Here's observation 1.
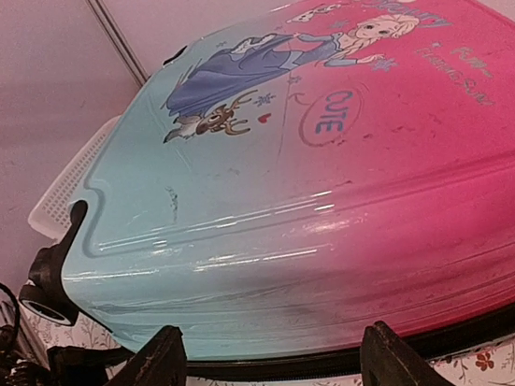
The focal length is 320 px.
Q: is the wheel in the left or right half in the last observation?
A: left
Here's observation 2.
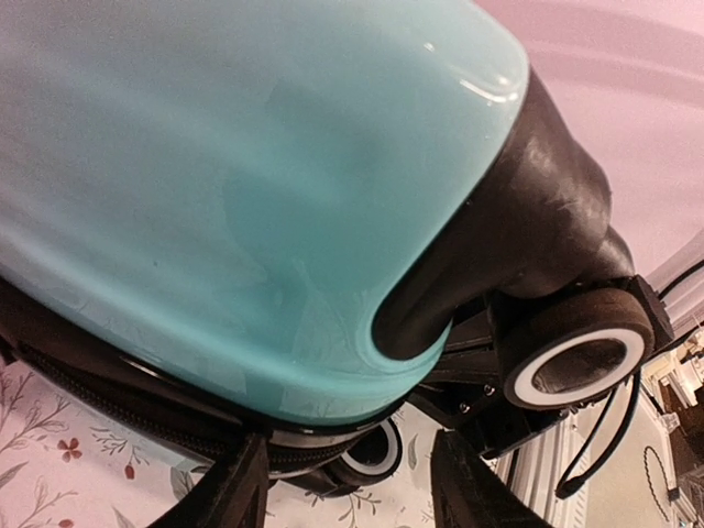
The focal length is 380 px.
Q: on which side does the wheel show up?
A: right
